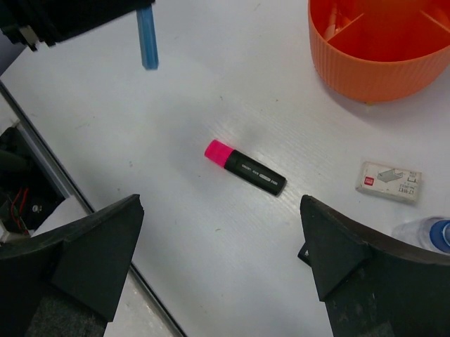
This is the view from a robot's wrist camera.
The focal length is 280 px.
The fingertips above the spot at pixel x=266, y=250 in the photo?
Yes.
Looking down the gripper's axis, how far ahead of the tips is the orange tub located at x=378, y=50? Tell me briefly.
0.186 metres from the fingertips.
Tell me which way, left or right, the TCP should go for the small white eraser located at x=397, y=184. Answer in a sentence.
It's right for the small white eraser located at x=397, y=184.
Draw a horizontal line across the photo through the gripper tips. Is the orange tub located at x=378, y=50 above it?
Yes.
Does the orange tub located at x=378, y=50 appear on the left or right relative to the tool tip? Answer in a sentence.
The answer is right.
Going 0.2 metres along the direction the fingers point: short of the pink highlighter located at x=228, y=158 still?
no
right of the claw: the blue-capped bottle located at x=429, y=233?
yes
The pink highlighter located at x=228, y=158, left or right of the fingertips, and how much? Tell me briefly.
For the pink highlighter located at x=228, y=158: 0.002 metres right.
